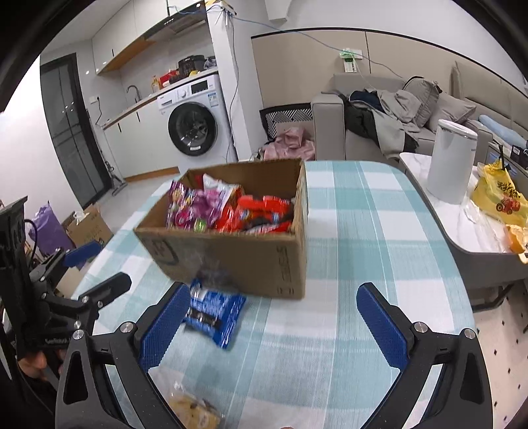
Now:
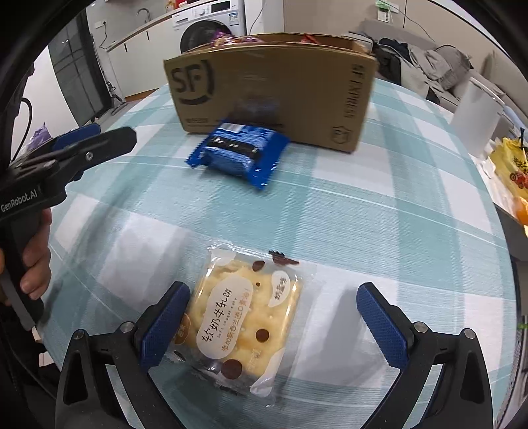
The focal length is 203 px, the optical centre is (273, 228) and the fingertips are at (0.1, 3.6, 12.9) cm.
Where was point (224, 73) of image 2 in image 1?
[181, 251]
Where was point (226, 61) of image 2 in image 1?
[179, 244]
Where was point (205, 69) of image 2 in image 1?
[166, 246]
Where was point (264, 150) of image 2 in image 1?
[222, 318]
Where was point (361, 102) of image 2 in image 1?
[292, 269]
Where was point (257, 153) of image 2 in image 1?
[218, 322]
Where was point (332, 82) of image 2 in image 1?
[263, 260]
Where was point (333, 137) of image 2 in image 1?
[280, 293]
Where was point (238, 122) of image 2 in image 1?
[204, 285]
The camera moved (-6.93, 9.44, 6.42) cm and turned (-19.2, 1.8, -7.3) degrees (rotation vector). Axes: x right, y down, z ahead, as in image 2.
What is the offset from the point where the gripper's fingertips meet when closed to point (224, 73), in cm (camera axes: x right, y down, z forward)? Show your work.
Match in image 1: (181, 251)
Lens distortion: too large to triangulate
Depth by eye: about 15.7 cm
Right of the camera: about -5.0 cm
Down from the camera: about -15.8 cm
From the fingertips = (right, down, depth) - fingertips = (-5.0, -15.8, 15.7) - (0.1, 3.6, 12.9) = (-5.1, -19.4, 2.8) cm
Between the fingers? no
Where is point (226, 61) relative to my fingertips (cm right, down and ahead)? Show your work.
Match in image 1: (179, 244)
Lens distortion: too large to triangulate
Depth by eye: about 14.5 cm
Right of the camera: about -4.7 cm
Down from the camera: about -16.4 cm
From the fingertips = (right, down, depth) - fingertips = (-4.7, -16.4, 14.5) - (0.1, 3.6, 12.9) = (-4.8, -20.0, 1.6) cm
Between the fingers? no
